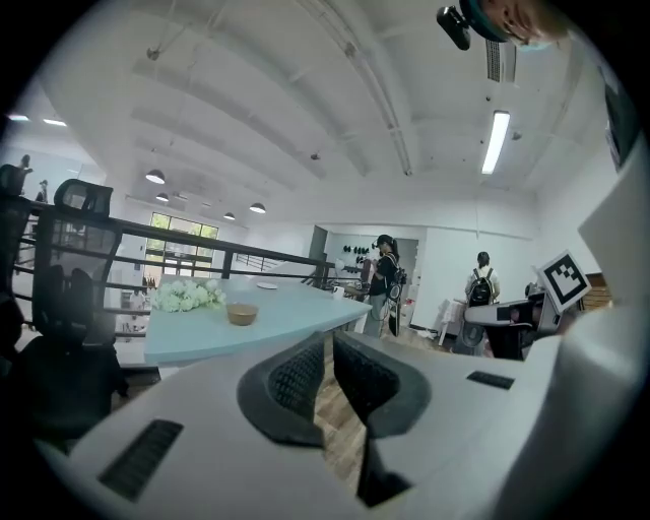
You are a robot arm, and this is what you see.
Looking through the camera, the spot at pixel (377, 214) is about 3.46 m away.
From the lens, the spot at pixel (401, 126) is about 1.85 m away.
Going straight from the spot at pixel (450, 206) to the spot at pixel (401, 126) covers 1.81 m.
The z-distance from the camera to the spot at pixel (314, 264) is 1.94 m.
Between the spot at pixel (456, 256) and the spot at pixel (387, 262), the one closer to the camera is the spot at pixel (387, 262).
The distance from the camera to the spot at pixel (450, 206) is 2.50 m.
